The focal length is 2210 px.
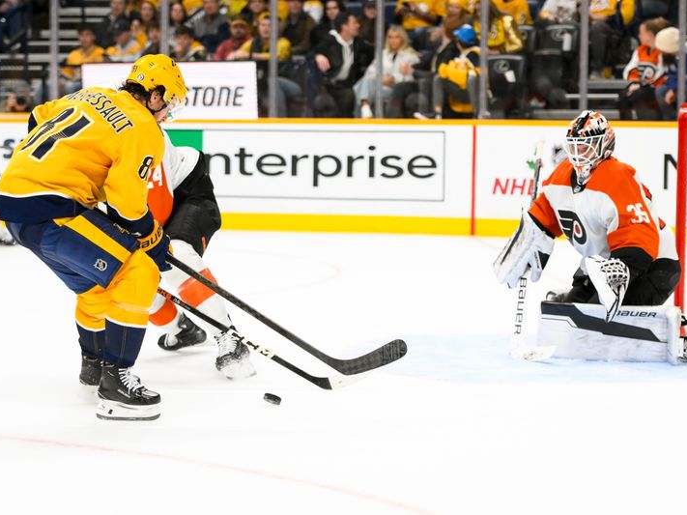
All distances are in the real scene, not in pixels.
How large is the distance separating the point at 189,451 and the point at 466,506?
1.08m

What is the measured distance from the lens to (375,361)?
22.7ft

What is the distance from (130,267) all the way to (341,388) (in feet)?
3.52

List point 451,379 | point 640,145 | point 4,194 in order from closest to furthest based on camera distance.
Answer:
point 4,194
point 451,379
point 640,145

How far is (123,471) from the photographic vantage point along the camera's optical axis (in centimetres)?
536

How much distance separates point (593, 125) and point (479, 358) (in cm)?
95

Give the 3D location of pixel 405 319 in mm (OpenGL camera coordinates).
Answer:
(272, -272, -9717)

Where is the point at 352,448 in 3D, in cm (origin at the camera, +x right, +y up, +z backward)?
(2, -50, -581)

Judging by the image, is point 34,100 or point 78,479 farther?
point 34,100

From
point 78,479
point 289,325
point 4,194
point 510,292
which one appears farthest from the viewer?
point 510,292

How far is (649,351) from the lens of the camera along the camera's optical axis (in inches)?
311

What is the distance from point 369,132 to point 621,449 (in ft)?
34.6

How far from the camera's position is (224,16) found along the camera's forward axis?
17.9 m

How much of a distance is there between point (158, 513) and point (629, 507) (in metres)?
1.03

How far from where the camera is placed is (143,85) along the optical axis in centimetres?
642

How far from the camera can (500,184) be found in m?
15.8

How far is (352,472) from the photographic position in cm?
539

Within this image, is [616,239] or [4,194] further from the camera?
[616,239]

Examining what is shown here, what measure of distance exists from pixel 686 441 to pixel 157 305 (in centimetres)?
247

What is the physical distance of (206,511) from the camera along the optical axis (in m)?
4.79

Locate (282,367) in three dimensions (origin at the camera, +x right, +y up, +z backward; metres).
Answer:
(-0.21, -0.39, -7.79)

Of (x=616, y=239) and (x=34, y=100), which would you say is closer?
(x=616, y=239)

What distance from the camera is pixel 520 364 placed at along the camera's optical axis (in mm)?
7809
